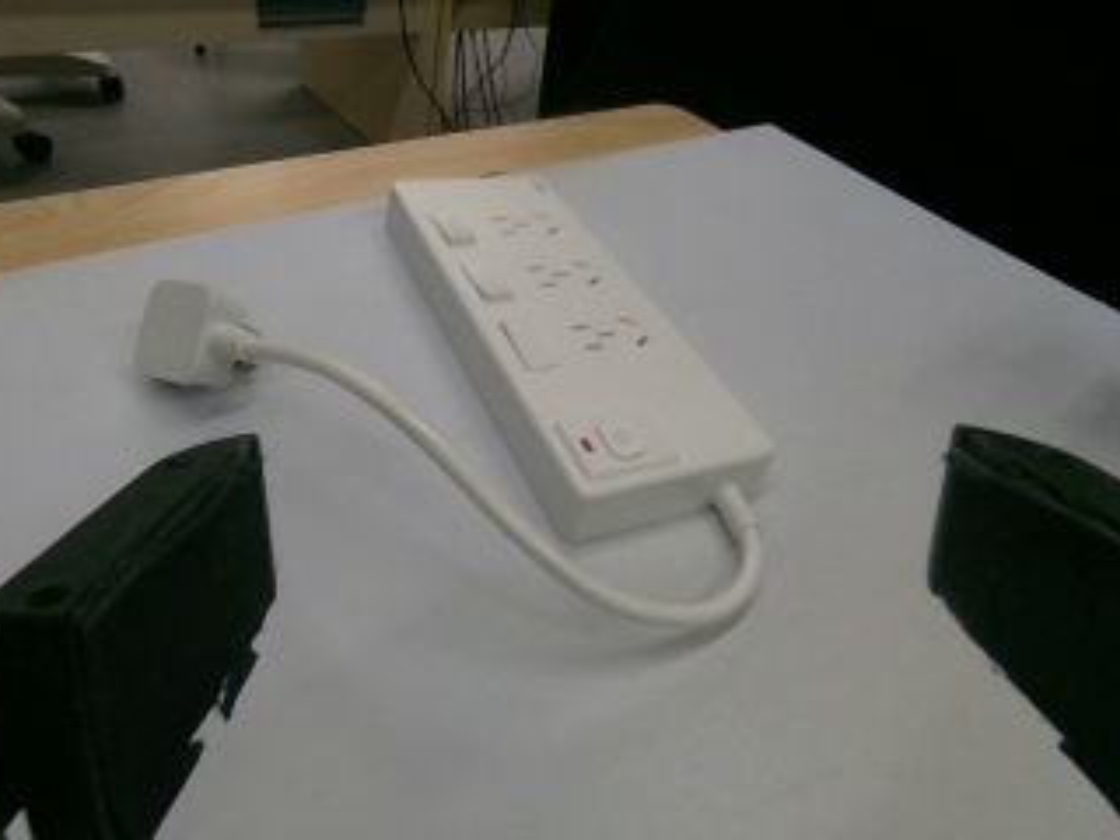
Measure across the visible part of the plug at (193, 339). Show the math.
Real size ≈ 3.4 cm
Edge pixels: (182, 382), (208, 287)
Size in the image = √((208 - 182)² + (382 - 287)²) = 98 px
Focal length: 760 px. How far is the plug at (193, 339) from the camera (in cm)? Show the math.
Distance from the camera = focal length · real size / size in the image = 760 · 3.4 / 98 = 26.4 cm
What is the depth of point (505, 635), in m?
0.233
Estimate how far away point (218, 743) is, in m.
0.194
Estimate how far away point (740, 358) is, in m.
0.363
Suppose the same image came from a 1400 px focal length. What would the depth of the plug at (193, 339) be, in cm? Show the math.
Distance from the camera = focal length · real size / size in the image = 1400 · 3.4 / 98 = 48.6 cm
